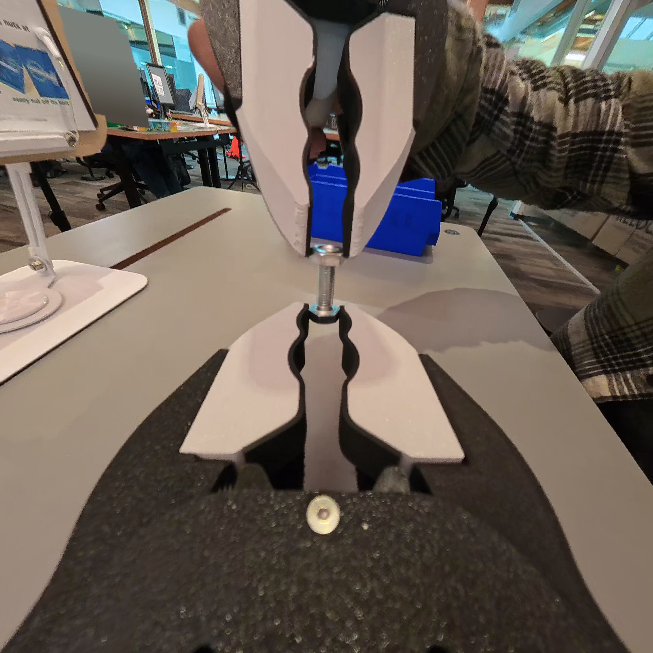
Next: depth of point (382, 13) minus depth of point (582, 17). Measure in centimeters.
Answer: -313.5
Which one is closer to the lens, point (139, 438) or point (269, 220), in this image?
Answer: point (139, 438)
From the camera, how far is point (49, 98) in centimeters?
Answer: 26.2
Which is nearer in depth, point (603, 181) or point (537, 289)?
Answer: point (603, 181)
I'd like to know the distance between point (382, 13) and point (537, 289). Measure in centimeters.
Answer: 259.5
